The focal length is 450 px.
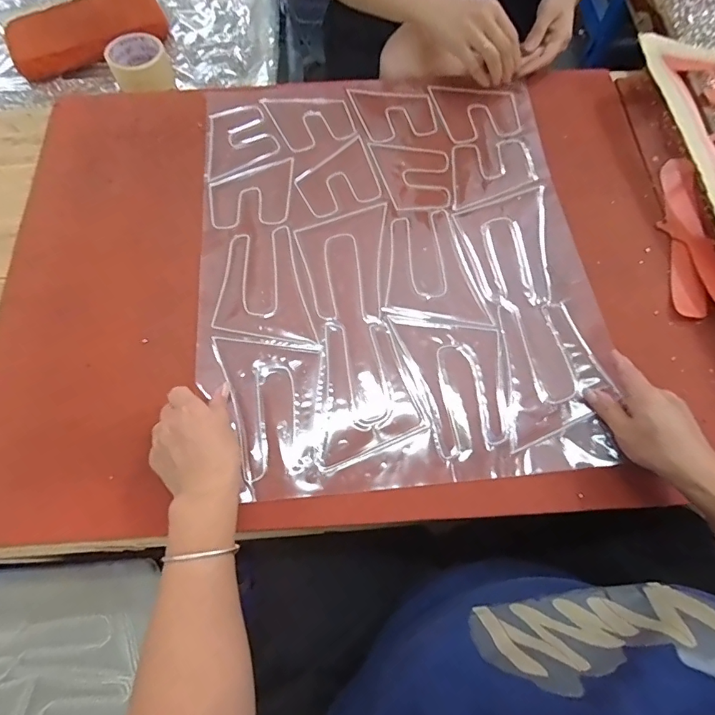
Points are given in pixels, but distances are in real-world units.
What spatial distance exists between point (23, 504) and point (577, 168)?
2.380ft

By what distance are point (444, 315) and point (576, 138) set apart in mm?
327

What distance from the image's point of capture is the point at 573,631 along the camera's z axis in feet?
0.915

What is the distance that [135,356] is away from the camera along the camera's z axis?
0.497m

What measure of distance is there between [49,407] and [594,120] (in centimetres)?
74.4

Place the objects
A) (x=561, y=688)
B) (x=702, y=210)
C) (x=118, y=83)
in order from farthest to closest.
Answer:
(x=118, y=83) > (x=702, y=210) > (x=561, y=688)

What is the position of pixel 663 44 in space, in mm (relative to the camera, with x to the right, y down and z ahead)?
(397, -407, 591)

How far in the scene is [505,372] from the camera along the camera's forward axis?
483 millimetres

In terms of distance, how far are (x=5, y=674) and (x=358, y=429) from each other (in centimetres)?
61.2

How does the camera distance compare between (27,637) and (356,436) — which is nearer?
(356,436)

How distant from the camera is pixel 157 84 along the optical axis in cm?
77.3

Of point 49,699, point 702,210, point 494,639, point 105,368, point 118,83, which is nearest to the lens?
point 494,639

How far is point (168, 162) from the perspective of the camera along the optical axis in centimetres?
59.6

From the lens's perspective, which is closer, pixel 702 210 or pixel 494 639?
pixel 494 639

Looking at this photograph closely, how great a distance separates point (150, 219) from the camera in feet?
1.844

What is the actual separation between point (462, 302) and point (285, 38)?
141.3cm

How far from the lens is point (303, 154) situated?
601 millimetres

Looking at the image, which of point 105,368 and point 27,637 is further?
point 27,637

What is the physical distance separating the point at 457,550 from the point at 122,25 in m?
0.971

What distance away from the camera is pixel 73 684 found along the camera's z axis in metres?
0.614

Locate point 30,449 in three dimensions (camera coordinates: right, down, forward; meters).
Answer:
(-0.311, 0.088, 0.432)

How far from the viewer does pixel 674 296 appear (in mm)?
514

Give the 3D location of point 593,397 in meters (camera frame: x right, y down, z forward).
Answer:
(0.235, 0.040, 0.453)
